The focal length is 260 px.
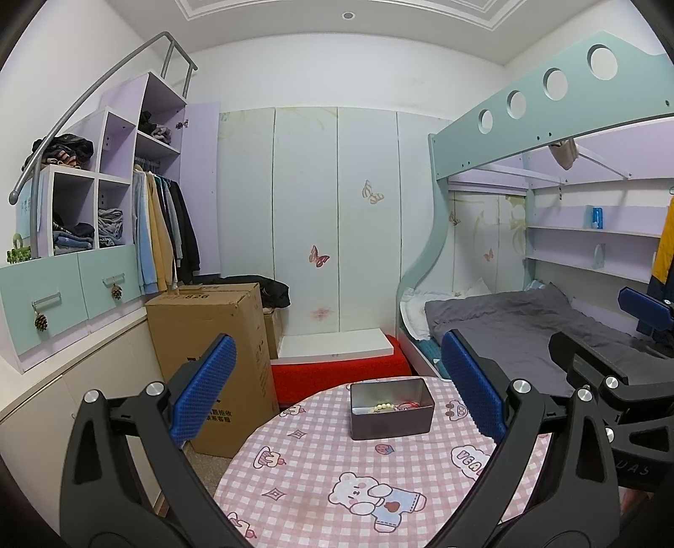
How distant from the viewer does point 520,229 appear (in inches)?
65.37

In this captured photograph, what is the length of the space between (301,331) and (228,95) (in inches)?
64.49

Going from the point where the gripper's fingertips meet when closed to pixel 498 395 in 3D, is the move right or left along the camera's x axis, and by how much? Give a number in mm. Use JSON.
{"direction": "right", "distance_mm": 51}

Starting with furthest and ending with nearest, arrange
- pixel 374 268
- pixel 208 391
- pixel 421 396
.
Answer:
pixel 374 268, pixel 421 396, pixel 208 391

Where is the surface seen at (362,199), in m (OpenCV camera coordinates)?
(0.143, -0.364, 1.540)

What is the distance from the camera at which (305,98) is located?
1.430 m

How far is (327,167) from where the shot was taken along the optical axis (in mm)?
1498

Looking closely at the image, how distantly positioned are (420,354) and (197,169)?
5.386ft

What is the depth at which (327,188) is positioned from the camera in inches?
59.58

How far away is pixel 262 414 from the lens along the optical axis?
90.5cm

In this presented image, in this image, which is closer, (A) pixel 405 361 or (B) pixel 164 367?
(B) pixel 164 367

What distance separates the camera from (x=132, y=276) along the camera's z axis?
0.858 m

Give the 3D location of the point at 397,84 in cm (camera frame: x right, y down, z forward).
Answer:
(40.0, -119.8, 146.9)

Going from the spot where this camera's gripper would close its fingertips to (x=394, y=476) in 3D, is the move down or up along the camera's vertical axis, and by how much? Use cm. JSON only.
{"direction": "down", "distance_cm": 28.6}

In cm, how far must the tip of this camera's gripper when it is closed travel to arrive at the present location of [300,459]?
35.0

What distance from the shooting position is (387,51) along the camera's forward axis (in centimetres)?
142.7

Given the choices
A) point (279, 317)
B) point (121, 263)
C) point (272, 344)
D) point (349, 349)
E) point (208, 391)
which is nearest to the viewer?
point (208, 391)

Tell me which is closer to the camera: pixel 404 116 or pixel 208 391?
pixel 208 391

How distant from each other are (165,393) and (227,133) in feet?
5.591

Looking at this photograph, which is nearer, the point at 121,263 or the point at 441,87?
the point at 121,263

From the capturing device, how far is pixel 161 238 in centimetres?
100.2

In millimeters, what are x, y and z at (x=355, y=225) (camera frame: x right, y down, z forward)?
(102, -206, 1556)

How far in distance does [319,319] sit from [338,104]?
1378 millimetres

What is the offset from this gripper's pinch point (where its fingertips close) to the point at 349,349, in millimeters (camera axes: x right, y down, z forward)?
(56, 455, 1234)

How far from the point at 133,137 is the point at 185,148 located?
49.4 centimetres

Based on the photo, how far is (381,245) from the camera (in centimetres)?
158.6

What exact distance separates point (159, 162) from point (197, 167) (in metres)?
0.296
